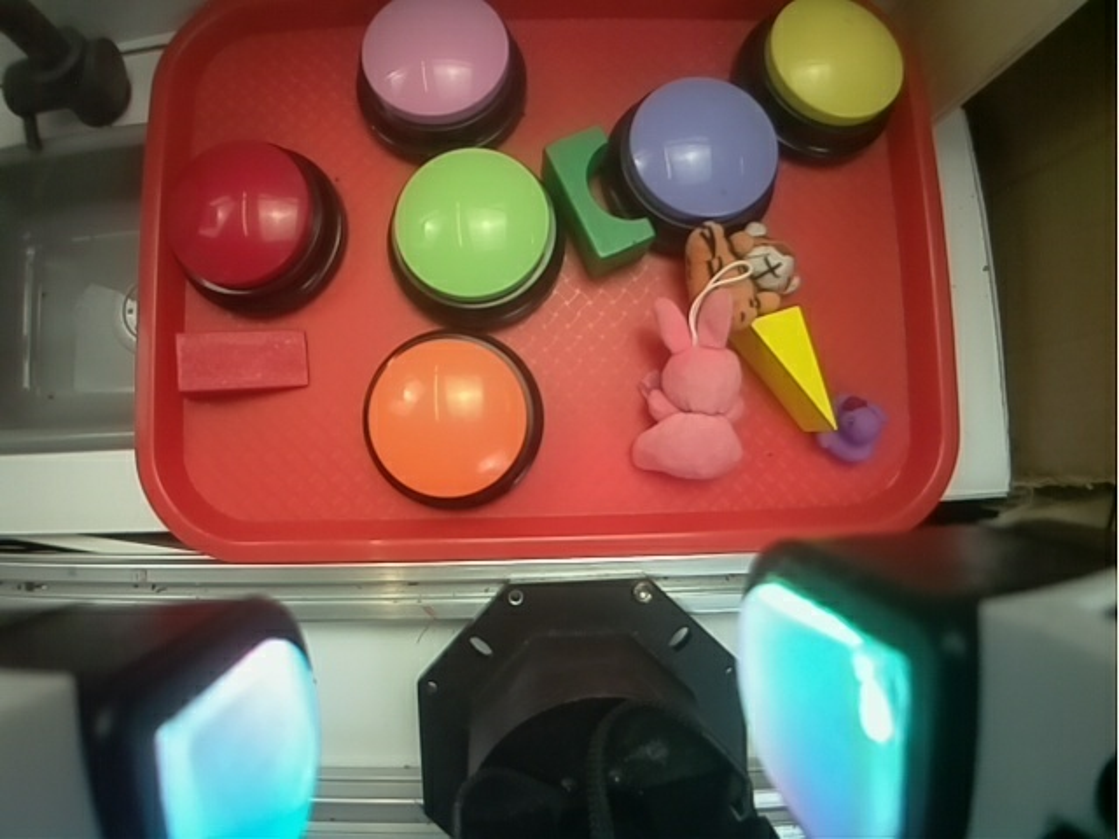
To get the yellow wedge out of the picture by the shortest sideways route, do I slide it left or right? Right
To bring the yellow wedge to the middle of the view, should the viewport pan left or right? Right
